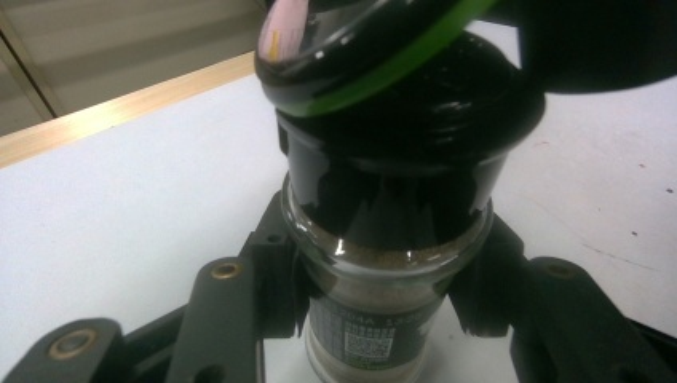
In this image, the depth of pixel (130, 264) is roughly 16cm.
When pixel (55, 150) and pixel (649, 213) are compared by distance to the camera, the closer is pixel (649, 213).
Looking through the camera, pixel (412, 281) is about 6cm away.
